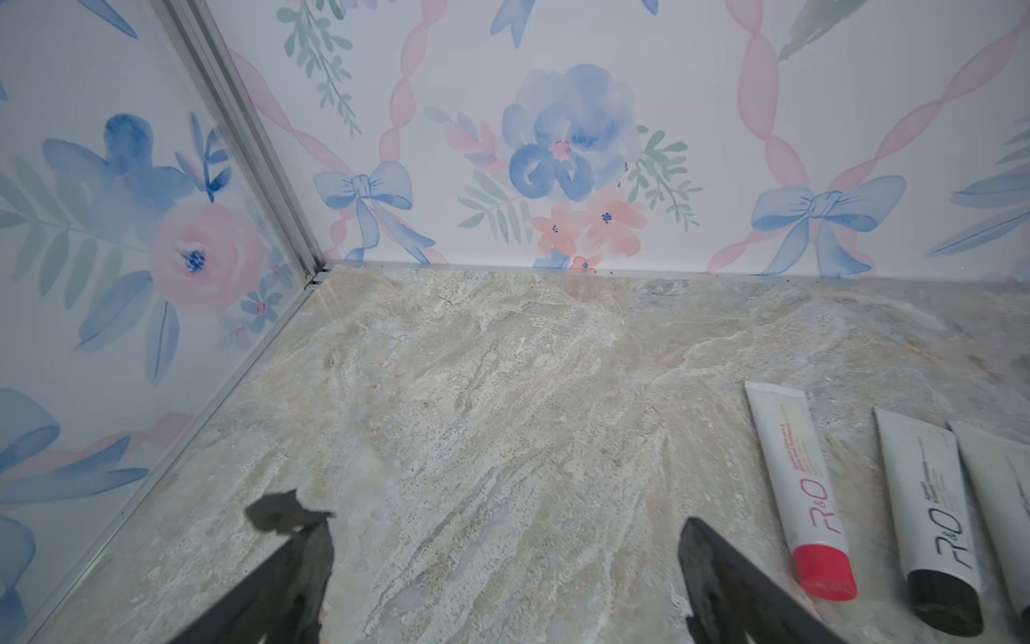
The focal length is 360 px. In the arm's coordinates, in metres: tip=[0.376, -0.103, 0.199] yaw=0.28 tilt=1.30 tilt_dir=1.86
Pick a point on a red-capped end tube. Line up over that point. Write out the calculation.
Red-capped end tube: pixel (802, 480)
Going straight down, the gripper lands: below the picture
Gap right in the picture ≈ 0.199 m
Gap up in the picture ≈ 0.082 m
Picture right, in the arm's axes = (cos(yaw), sin(yaw)) = (cos(0.28), sin(0.28)) = (0.961, 0.276)
Picture up, in the arm's axes = (-sin(yaw), cos(yaw)) = (-0.276, 0.961)
Move = gap right × picture right + gap up × picture up = 0.199 × (0.961, 0.276) + 0.082 × (-0.276, 0.961) = (0.169, 0.134) m
Goal = tip + move = (0.376, -0.103) + (0.169, 0.134) = (0.545, 0.031) m
Distance to move = √(0.169² + 0.134²) = 0.216 m
Lined up already (within 0.02 m)? 0.216 ≥ 0.02, so no
